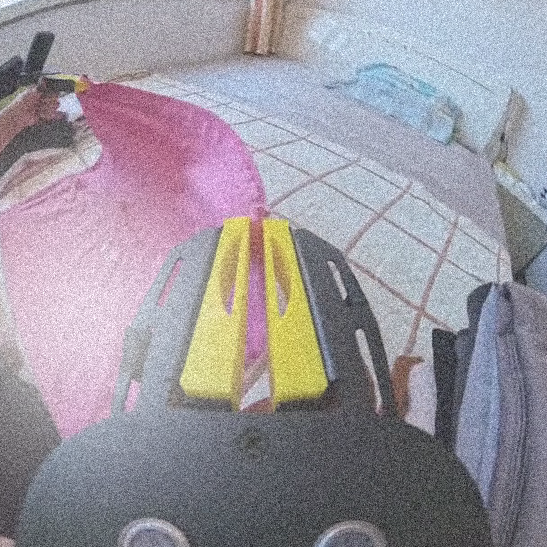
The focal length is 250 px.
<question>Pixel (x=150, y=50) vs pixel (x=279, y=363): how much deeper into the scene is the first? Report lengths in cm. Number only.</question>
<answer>92.0</answer>
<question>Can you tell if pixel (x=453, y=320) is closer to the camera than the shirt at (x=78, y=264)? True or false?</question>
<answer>false</answer>
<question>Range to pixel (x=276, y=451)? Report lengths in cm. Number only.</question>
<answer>4.6</answer>
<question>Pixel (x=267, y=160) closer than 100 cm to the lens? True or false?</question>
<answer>true</answer>
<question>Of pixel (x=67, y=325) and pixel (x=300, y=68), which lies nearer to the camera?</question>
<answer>pixel (x=67, y=325)</answer>
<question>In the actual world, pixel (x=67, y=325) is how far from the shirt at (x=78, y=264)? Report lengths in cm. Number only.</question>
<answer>10.4</answer>
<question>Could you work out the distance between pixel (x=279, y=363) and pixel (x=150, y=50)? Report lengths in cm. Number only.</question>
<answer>173.1</answer>
